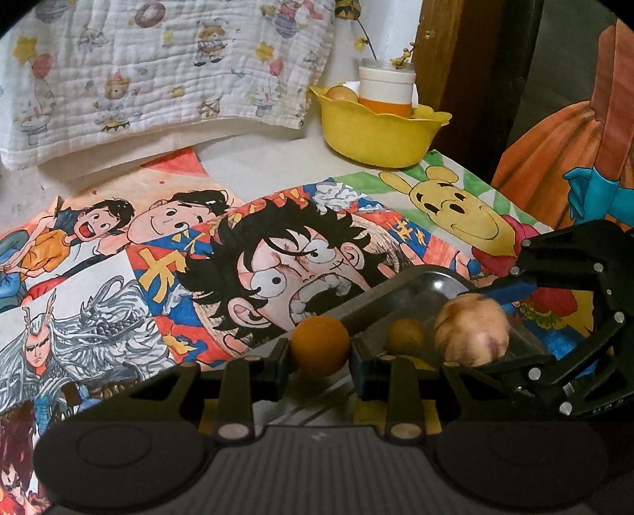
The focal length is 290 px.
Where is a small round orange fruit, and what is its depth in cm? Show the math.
Pixel: (320, 340)
Opposite edges: (312, 373), (327, 316)
Size in the image = sqrt((327 - 312)^2 + (373 - 316)^2) = 59 px
Actual size: about 3.2 cm
Depth = focal length * actual size / size in the image = 290 * 3.2 / 59 = 15.7 cm
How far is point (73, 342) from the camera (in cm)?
15.8
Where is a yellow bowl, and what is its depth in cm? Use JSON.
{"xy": [371, 138], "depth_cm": 36.4}
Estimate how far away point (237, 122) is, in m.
0.372
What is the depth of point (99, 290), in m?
0.195
